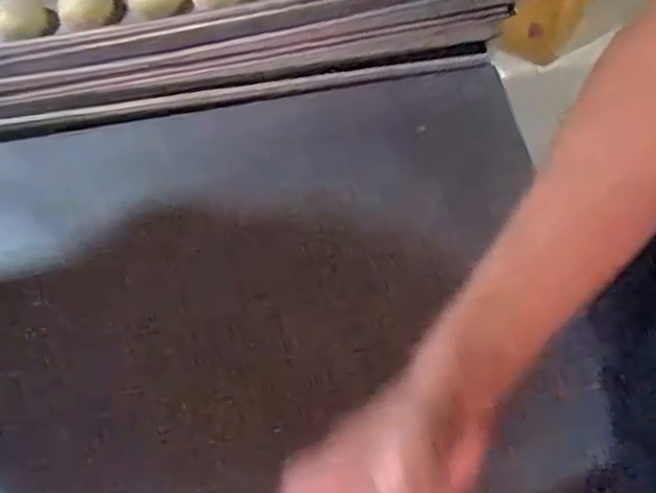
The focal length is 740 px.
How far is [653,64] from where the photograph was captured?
1.264ft

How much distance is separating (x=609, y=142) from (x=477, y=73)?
0.350m

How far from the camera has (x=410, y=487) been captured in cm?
35.4

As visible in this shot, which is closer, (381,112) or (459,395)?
(459,395)

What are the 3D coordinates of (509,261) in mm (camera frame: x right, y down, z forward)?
(94, 8, 384)

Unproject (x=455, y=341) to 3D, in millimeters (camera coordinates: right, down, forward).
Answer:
(64, 48, 374)

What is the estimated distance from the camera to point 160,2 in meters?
0.718

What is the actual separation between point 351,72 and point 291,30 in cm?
7.0

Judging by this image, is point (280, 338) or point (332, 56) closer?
point (280, 338)

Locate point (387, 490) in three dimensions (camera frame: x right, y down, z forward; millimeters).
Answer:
(29, 116, 356)

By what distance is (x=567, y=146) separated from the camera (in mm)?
387

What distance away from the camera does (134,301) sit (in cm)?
63.5

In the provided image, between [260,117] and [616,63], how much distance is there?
407 millimetres

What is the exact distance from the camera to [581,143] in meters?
0.386

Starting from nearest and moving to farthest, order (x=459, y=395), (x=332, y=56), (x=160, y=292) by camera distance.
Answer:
(x=459, y=395)
(x=160, y=292)
(x=332, y=56)

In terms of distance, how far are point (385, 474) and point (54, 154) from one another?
1.652 feet

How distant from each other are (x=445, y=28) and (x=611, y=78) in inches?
13.13

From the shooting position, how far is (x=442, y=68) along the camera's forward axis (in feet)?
2.348

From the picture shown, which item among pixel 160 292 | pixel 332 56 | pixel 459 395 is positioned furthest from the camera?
pixel 332 56

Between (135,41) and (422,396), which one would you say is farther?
(135,41)

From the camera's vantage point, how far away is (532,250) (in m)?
0.383

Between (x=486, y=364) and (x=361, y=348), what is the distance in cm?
26.9

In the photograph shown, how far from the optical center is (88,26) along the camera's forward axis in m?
0.716
